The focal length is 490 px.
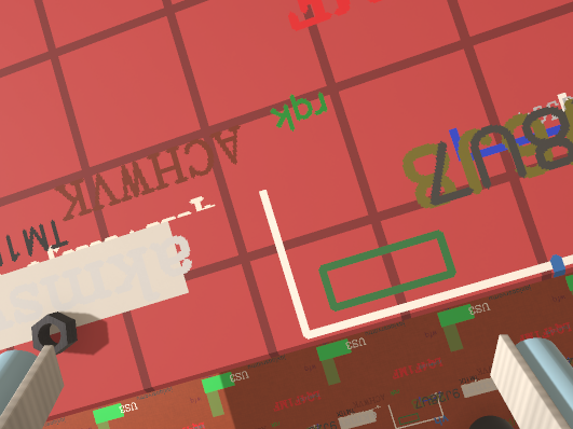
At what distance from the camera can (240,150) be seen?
0.559 ft

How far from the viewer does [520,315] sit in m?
0.910

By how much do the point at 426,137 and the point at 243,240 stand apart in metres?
0.071

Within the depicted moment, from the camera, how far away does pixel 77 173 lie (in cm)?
17.7

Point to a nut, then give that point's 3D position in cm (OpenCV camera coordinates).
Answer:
(65, 330), at (-7.7, 4.0, 16.8)

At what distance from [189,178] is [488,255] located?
0.105 m

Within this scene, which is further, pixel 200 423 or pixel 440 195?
pixel 200 423

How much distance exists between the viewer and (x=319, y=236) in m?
0.166

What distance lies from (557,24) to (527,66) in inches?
0.65

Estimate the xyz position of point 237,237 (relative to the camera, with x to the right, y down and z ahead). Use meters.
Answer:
(-0.017, 0.008, 0.170)

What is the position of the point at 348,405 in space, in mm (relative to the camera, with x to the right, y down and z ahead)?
(118, 369, 939)

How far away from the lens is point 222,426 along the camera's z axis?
3.165 feet

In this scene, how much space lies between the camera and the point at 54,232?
0.581 feet

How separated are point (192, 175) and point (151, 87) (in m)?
0.035

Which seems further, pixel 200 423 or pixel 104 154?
pixel 200 423

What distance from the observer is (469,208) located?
16.1cm

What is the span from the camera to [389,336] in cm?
93.5
